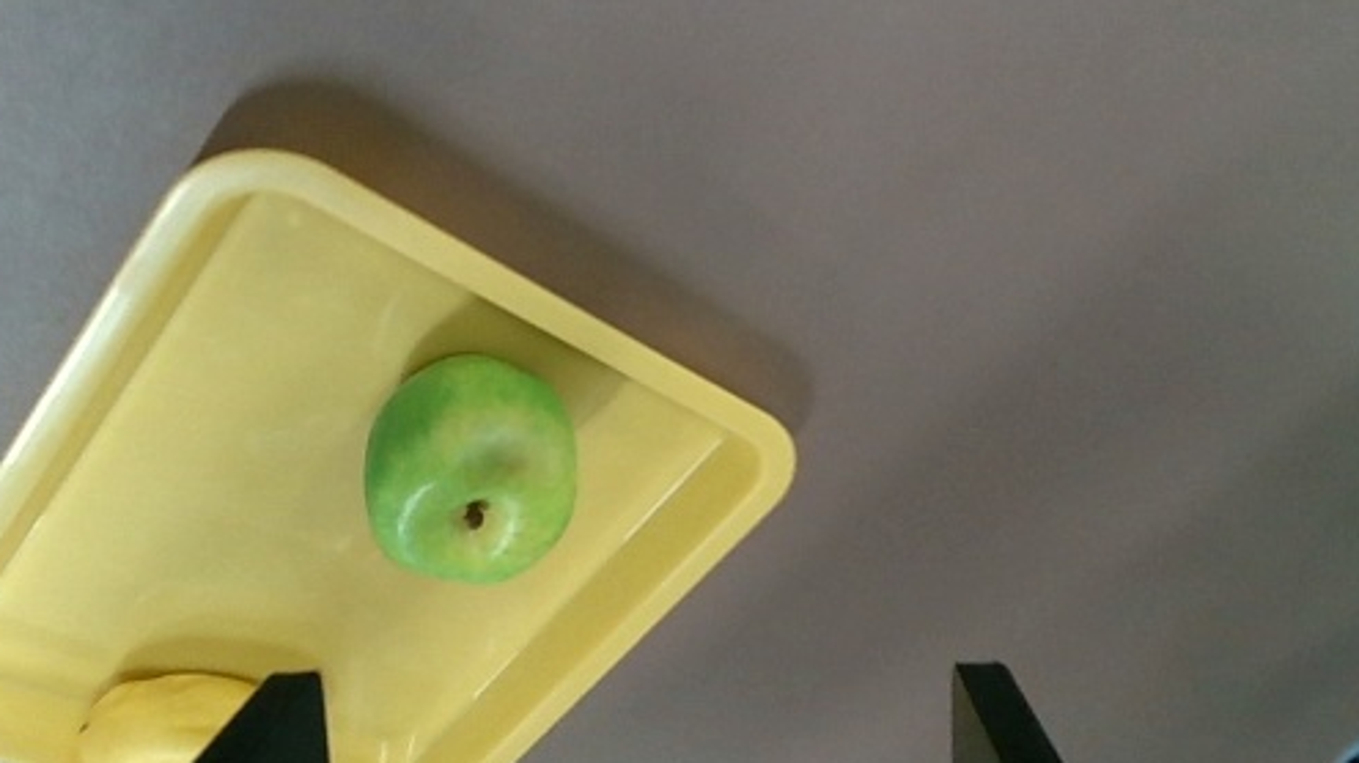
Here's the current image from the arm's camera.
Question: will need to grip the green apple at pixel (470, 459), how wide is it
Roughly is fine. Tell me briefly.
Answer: The real width of the green apple at pixel (470, 459) is roughly 7 cm.

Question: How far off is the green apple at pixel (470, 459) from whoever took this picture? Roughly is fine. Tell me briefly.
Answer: The z-distance from the camera to the green apple at pixel (470, 459) is 36 cm.

